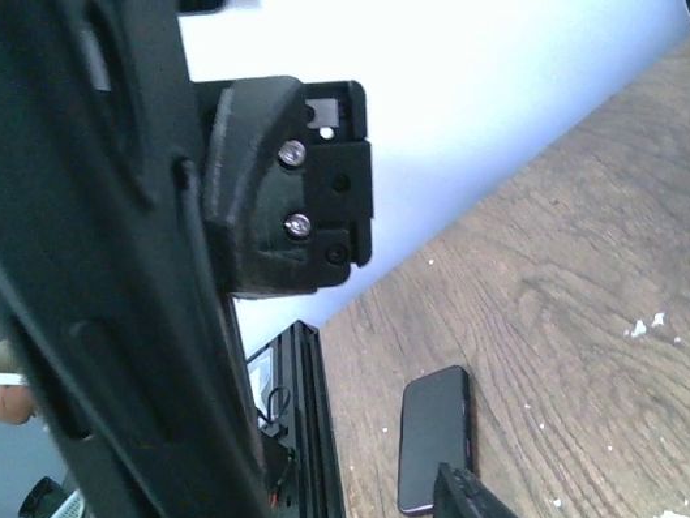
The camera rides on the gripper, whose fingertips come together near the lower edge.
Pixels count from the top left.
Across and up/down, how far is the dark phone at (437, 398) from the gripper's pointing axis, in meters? Right 0.095 meters / down 0.227 meters.
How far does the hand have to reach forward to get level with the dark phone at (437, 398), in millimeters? 363 millimeters.
